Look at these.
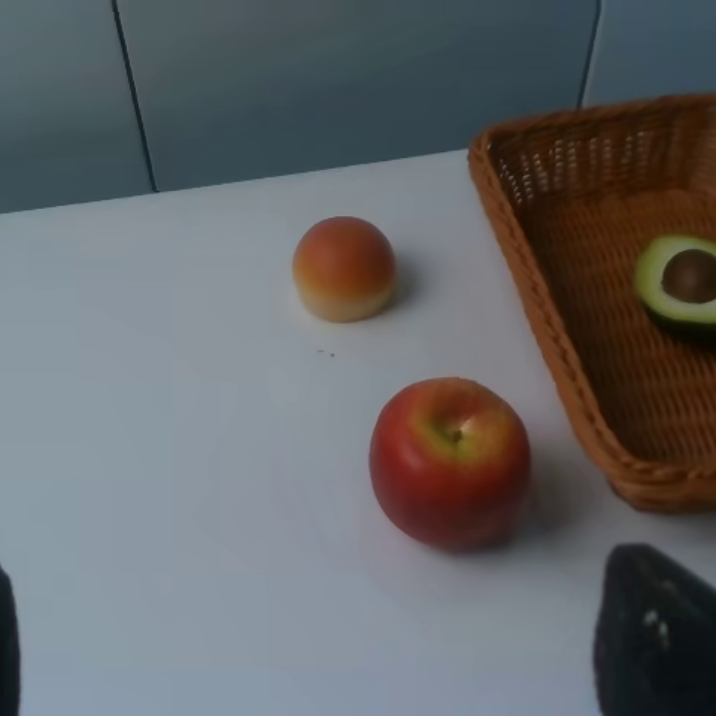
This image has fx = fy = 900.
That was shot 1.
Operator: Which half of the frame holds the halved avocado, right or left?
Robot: right
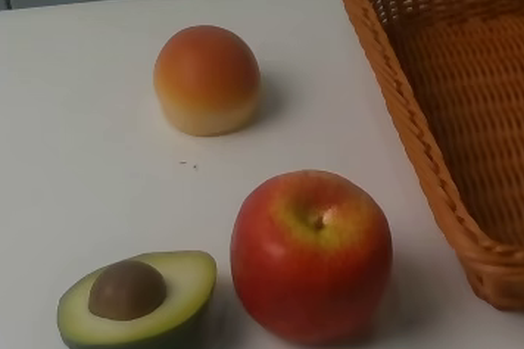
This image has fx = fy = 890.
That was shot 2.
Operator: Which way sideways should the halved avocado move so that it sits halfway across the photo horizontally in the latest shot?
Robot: right
